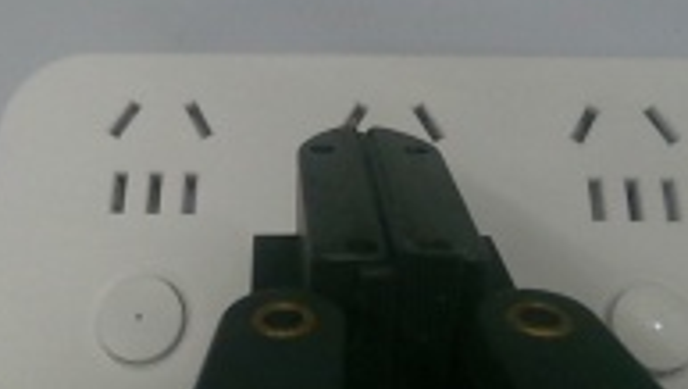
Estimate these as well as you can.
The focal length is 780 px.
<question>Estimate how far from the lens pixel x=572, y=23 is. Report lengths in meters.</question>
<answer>0.188 m.</answer>
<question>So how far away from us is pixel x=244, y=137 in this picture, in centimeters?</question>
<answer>14.0 cm.</answer>
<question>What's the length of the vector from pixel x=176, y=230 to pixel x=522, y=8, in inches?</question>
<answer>4.1 in.</answer>
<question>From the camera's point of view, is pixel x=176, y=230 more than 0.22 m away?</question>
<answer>No.</answer>
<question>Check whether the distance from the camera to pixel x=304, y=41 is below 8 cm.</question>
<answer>No.</answer>
